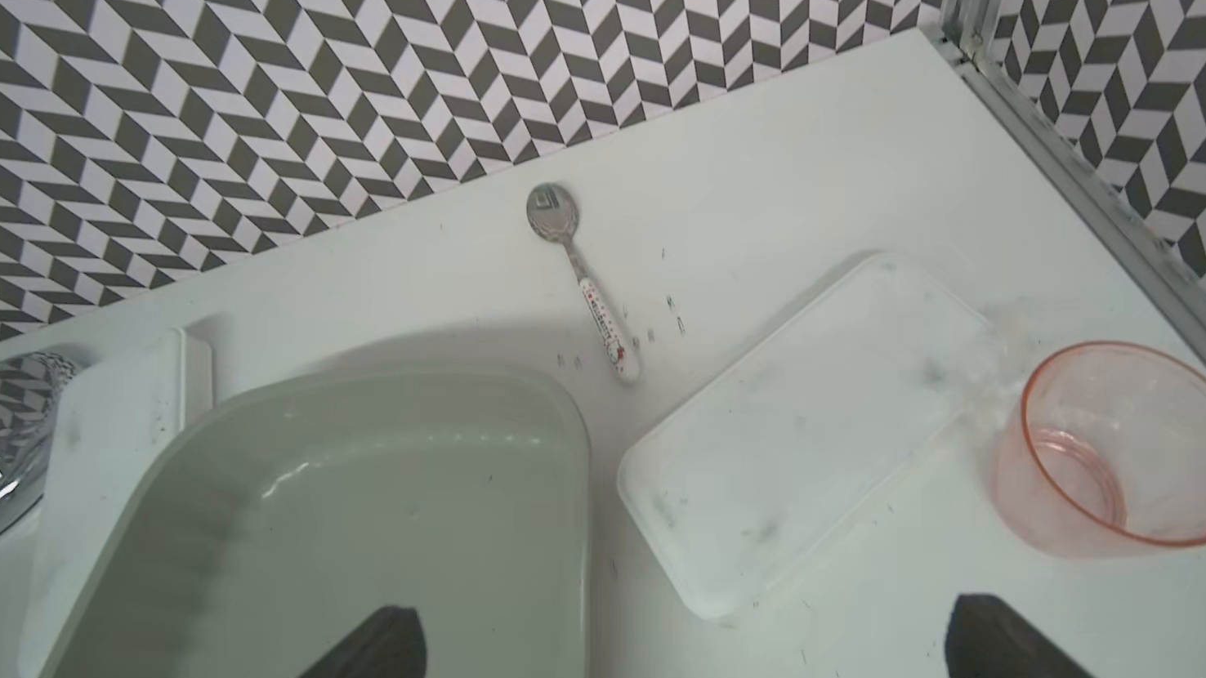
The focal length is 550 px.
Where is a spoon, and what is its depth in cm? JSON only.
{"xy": [590, 286], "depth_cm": 38.3}
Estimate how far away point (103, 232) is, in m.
0.451
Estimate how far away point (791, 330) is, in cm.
31.7
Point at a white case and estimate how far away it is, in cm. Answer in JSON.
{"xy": [802, 431], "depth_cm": 28.8}
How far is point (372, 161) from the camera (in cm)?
46.2
